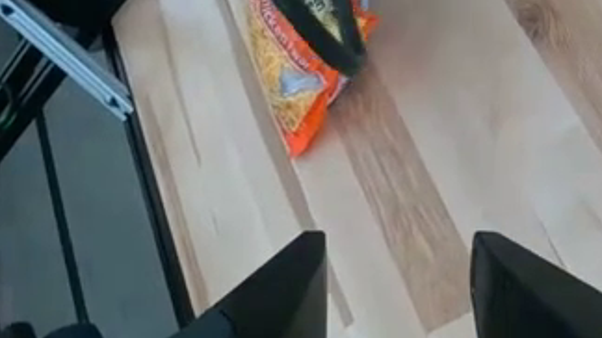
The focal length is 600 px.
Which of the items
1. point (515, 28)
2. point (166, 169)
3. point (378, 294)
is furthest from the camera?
point (166, 169)

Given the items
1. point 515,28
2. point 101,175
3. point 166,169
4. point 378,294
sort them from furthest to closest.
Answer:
point 101,175 > point 166,169 > point 378,294 > point 515,28

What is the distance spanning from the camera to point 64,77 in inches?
25.67

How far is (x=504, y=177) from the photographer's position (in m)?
0.32

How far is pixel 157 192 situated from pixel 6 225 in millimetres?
2304

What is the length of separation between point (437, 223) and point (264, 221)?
14.1cm

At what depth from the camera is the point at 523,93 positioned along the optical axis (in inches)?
12.32

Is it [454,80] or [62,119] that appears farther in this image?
[62,119]

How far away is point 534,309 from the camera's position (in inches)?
2.95

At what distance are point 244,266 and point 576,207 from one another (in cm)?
24.2

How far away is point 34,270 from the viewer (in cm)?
234.7

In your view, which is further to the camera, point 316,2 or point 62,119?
point 62,119

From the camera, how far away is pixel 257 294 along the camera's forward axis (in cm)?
8.0

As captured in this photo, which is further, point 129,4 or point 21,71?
point 21,71

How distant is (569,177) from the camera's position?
0.959ft

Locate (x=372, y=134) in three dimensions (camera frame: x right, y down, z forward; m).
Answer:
(0.046, -0.022, 0.378)

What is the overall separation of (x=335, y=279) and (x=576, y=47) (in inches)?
7.87

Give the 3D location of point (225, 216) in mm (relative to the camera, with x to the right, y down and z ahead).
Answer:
(-56, 36, 465)

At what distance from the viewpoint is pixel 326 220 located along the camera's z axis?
39.7 centimetres

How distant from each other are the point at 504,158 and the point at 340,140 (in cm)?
11.4

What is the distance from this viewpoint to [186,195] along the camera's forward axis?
1.637 ft

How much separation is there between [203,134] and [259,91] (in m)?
0.07

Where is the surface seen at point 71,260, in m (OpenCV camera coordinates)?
(-0.792, 0.319, 2.165)
